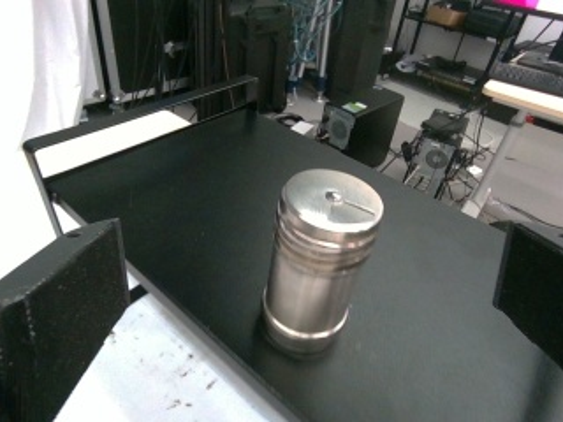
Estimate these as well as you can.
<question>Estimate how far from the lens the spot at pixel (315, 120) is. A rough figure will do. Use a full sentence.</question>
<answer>Measured from the camera, the spot at pixel (315, 120) is 225 cm away.</answer>
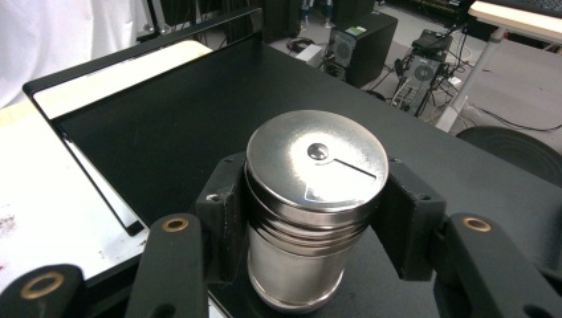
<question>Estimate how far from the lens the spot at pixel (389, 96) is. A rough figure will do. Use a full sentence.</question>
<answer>Measured from the camera, the spot at pixel (389, 96) is 172 cm away.</answer>
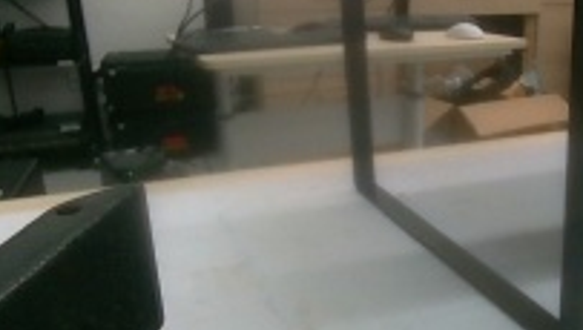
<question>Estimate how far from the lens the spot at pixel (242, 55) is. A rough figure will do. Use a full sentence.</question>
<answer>Measured from the camera, the spot at pixel (242, 55) is 132 cm away.</answer>
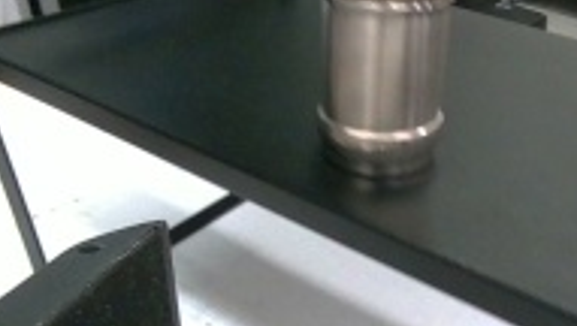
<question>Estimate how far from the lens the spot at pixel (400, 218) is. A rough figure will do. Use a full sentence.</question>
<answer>Measured from the camera, the spot at pixel (400, 218) is 20 cm away.</answer>
